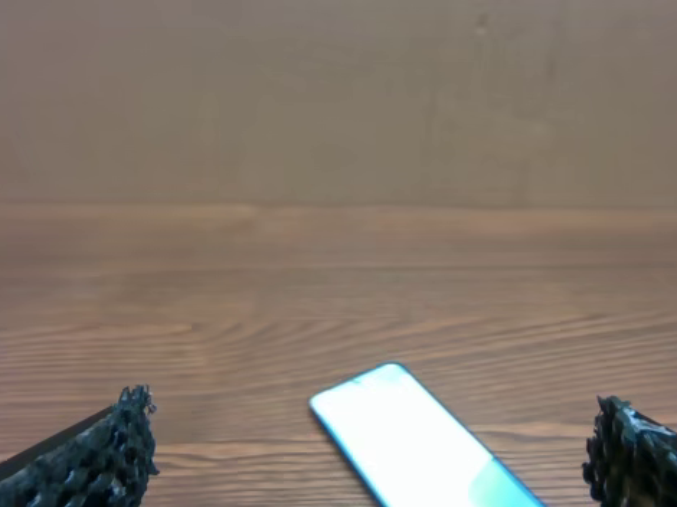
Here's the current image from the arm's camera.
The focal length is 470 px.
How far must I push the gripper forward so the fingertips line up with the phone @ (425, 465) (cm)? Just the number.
12.4

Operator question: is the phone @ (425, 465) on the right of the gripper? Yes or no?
yes

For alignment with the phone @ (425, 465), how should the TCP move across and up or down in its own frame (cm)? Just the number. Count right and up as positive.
2.9, -15.9

